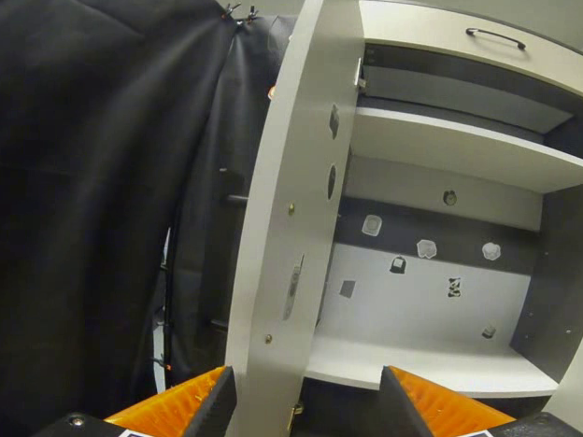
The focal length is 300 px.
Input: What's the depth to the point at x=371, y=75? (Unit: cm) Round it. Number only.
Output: 55
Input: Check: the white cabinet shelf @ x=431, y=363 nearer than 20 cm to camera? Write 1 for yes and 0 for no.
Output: 0
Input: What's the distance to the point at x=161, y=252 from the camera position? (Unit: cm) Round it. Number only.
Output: 76
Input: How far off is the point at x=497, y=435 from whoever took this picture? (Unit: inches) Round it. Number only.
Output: 2
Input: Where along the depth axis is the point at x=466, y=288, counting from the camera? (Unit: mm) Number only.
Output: 578
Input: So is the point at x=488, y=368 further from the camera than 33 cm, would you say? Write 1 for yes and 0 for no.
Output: 1
